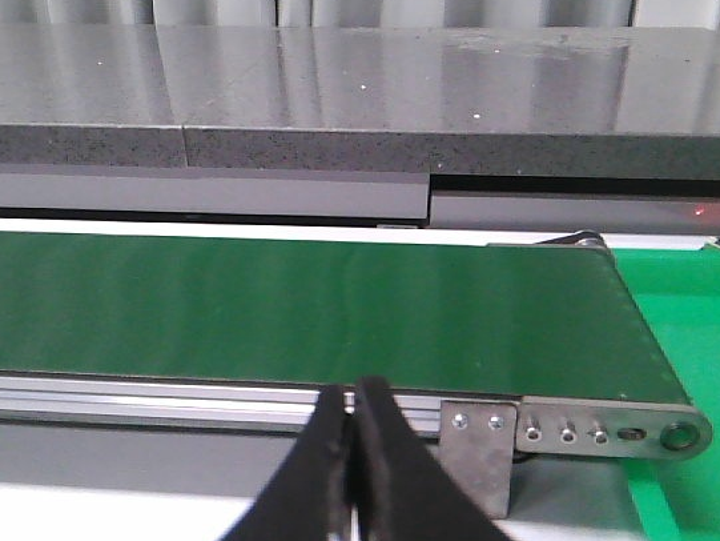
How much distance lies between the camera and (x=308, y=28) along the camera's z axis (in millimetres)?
1087

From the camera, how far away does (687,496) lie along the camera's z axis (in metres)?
0.330

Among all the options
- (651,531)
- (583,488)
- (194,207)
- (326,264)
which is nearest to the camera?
(651,531)

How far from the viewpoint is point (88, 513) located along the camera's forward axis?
32.3cm

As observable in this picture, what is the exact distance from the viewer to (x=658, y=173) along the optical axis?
559 mm

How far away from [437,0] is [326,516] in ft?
3.721

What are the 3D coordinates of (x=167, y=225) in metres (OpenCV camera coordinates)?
(-0.185, -0.043, 0.624)

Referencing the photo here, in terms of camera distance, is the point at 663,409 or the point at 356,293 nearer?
the point at 663,409

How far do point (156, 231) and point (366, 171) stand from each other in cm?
20.5

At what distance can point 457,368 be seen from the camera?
31.0cm

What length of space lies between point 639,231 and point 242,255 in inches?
14.96

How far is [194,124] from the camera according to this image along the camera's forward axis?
0.583 metres

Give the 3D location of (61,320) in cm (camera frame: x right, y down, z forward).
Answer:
(-15.8, 2.6, 34.6)

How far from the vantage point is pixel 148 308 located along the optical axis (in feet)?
1.173

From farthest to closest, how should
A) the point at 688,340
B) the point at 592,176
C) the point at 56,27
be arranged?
the point at 56,27 → the point at 592,176 → the point at 688,340

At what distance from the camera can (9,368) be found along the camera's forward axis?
0.311 m

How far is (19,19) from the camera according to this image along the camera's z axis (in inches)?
47.28

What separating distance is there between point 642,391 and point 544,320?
0.064 m

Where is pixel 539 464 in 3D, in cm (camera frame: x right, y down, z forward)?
(9.5, 10.2, 35.3)

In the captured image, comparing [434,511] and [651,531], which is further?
[651,531]

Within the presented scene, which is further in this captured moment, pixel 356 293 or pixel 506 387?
pixel 356 293

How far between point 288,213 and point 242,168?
0.204ft
